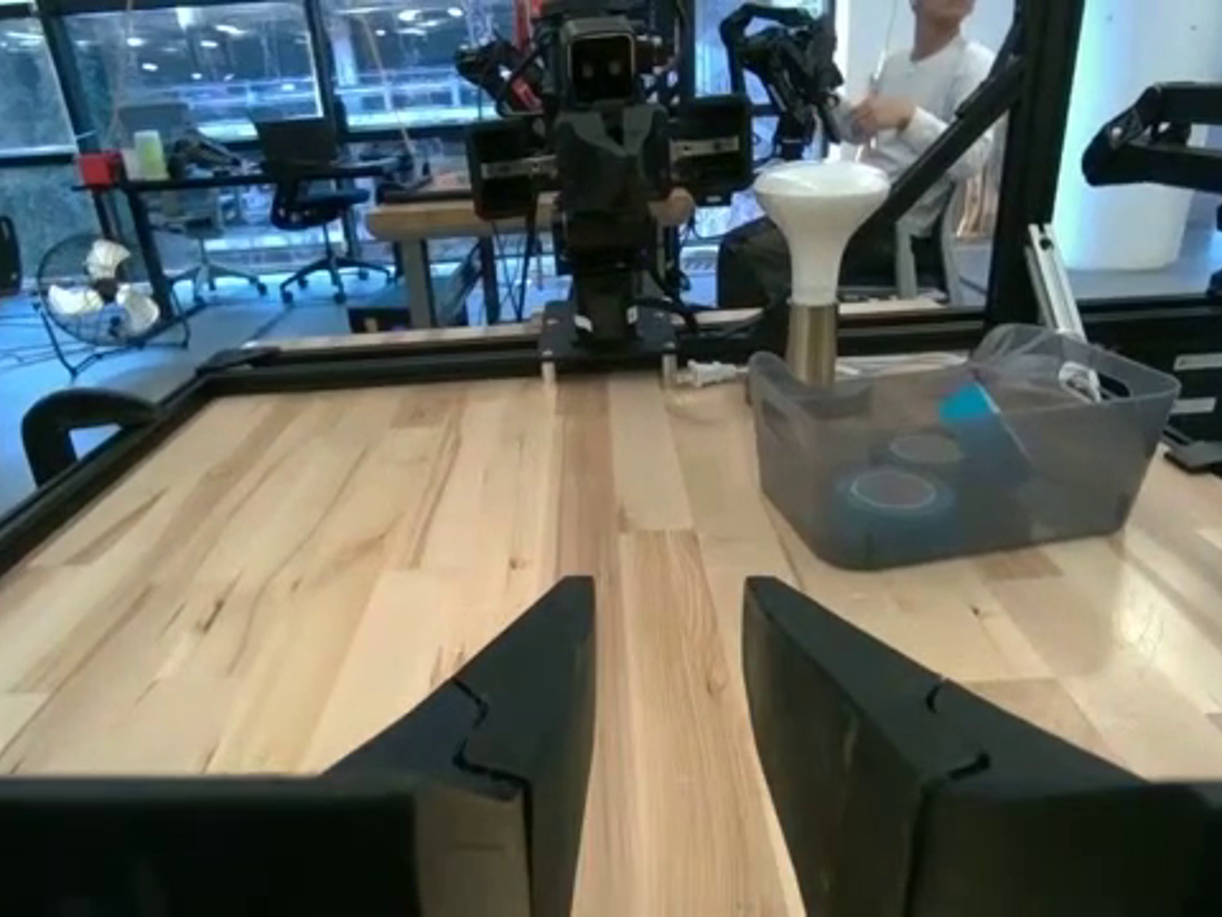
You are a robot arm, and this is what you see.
### Quick check: width of the matt bright blue tape roll at [889, 508], in centimeters?
Width-wise, the matt bright blue tape roll at [889, 508] comes in at 6.5 centimetres.

### What's the range from the camera to the matt bright blue tape roll at [889, 508], in centimeters?
The estimated depth of the matt bright blue tape roll at [889, 508] from the camera is 41.3 centimetres.

